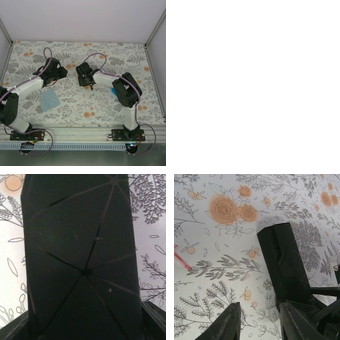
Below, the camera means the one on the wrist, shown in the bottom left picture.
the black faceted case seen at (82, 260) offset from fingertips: Left 6 mm / up 43 mm / back 14 mm.
